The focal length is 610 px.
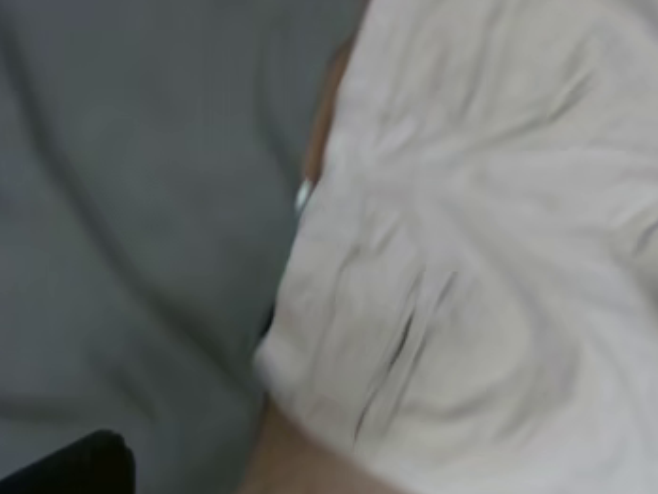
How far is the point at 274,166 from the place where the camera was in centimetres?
44.6

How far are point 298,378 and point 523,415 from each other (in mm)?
172

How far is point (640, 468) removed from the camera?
0.441m

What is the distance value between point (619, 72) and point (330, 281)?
0.948 ft

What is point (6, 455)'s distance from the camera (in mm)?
394

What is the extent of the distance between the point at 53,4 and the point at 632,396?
0.505 meters

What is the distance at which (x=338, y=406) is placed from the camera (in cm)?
45.8

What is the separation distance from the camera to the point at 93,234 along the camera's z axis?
0.417 metres

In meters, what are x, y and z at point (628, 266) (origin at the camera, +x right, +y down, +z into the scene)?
(0.238, 0.016, 0.456)

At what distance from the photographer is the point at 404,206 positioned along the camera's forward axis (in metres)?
0.469

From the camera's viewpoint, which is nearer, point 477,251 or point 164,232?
point 164,232

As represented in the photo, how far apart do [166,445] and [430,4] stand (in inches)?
14.87

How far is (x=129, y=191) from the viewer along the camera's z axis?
16.84 inches

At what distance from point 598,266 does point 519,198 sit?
0.272ft

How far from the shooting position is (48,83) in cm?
43.7

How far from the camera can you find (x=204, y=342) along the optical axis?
423 millimetres

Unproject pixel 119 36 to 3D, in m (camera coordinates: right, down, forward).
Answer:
(-0.139, -0.143, 0.444)

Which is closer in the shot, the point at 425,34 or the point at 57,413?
the point at 57,413

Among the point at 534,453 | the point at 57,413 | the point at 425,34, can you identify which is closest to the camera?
the point at 57,413

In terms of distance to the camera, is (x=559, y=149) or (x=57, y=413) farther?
(x=559, y=149)

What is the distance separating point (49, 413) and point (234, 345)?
0.373ft

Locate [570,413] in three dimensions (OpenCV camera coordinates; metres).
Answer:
(0.185, 0.129, 0.448)

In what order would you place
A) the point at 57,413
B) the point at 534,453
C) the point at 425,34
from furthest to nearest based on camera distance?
the point at 425,34 > the point at 534,453 > the point at 57,413
